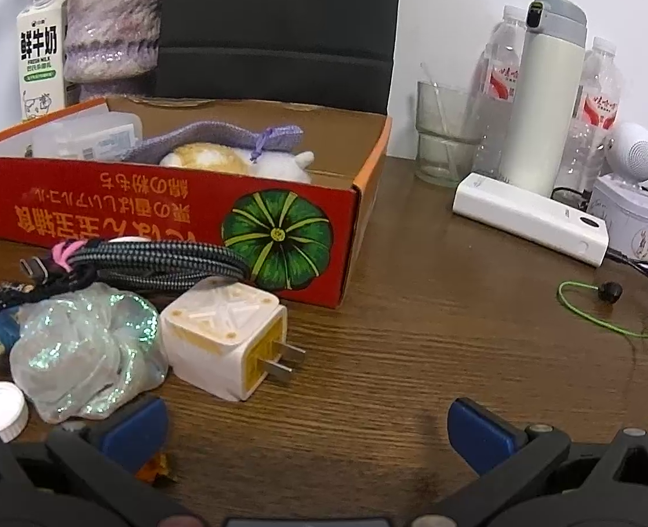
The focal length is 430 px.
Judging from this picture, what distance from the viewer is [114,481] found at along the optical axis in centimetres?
6.2

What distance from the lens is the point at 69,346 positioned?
5.28 inches

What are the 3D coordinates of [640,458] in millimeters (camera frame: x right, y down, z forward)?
(68, 40, 66)

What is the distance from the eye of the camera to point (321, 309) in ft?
0.78

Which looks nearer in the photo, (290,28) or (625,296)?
(625,296)

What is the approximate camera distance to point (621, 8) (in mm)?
406

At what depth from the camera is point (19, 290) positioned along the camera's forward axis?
14.4 centimetres

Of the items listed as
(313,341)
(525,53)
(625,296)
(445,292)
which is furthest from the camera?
(525,53)

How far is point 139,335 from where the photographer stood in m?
0.16

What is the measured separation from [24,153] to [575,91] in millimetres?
537

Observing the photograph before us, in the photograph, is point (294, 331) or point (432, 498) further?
point (294, 331)

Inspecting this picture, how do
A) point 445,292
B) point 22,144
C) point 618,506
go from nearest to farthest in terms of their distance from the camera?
point 618,506 < point 445,292 < point 22,144

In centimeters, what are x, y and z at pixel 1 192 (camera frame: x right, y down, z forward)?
(-23.2, -5.7, 24.5)

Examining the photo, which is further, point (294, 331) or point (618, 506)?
point (294, 331)

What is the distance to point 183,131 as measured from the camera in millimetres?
270

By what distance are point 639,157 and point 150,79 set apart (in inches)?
24.60

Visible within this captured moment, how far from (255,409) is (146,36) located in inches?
17.71

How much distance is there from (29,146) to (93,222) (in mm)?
182

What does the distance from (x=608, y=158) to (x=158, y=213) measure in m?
0.55

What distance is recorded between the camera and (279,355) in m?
0.19

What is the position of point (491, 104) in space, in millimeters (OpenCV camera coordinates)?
(195, -188, 453)

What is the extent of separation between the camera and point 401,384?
0.636 ft

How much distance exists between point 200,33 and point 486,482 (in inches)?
18.62
